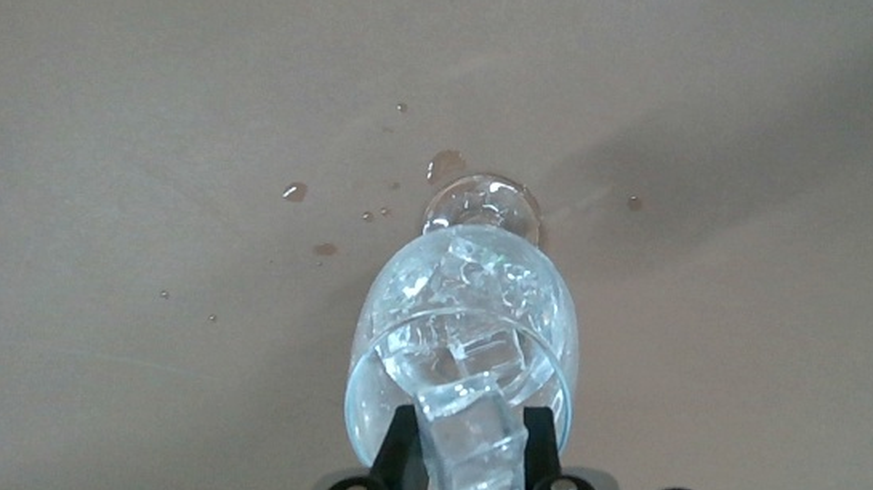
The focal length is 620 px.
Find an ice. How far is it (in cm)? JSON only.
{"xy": [473, 436], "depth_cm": 14.3}
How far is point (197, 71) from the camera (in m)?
0.341
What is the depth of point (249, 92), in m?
0.344
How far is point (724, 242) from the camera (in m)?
0.366
